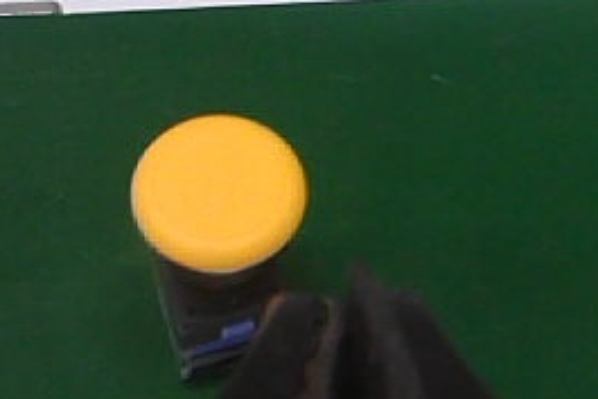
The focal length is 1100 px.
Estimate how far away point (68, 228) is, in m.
0.314
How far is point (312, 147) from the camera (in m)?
0.335
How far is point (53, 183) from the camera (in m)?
0.321
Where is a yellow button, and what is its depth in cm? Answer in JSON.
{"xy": [217, 188], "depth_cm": 24.2}
